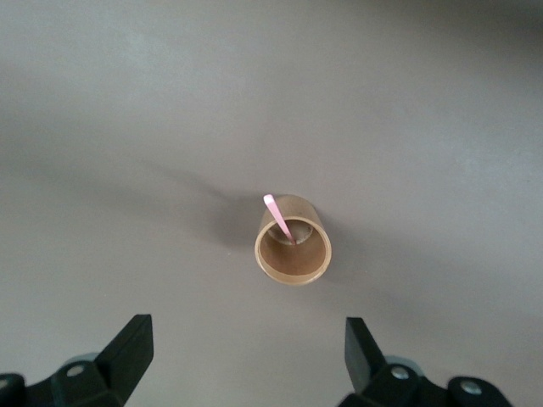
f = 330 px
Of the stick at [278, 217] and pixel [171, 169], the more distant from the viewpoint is pixel [171, 169].
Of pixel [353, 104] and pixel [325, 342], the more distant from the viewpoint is pixel [325, 342].
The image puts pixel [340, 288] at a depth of 0.501 meters.
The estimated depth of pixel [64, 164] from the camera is 0.470 meters.
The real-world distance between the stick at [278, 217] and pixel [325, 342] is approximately 0.301 meters.
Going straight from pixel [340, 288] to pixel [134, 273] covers 0.317 meters.
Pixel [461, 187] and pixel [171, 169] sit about 0.414 meters from each other.
